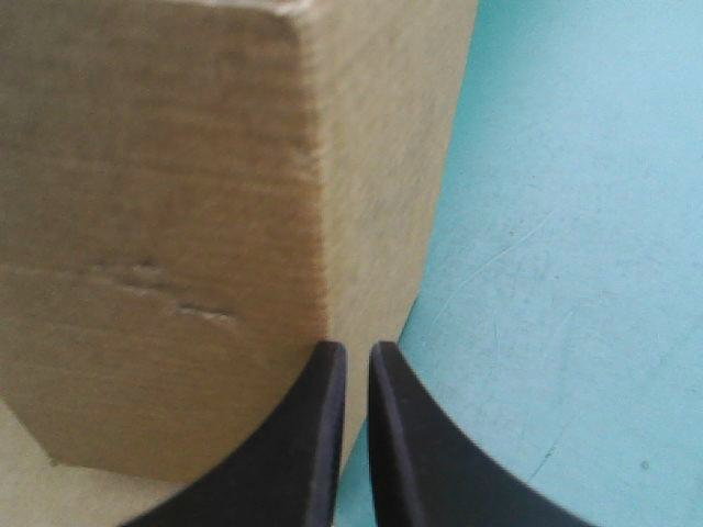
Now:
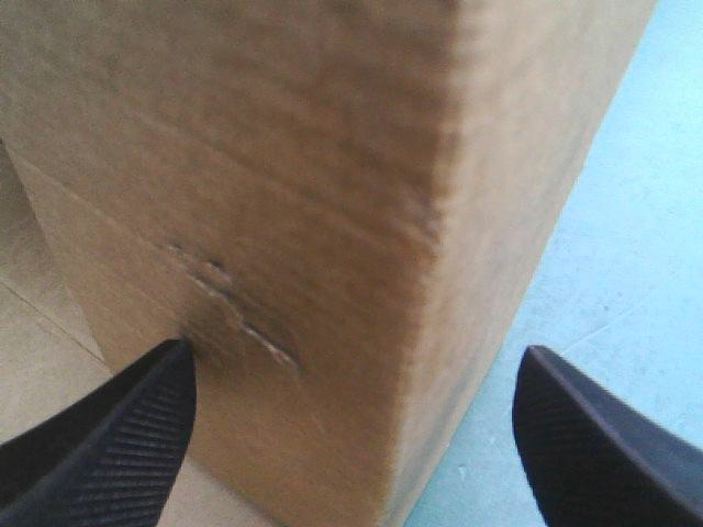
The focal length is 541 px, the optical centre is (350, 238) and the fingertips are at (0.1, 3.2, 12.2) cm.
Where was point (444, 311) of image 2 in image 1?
[337, 229]
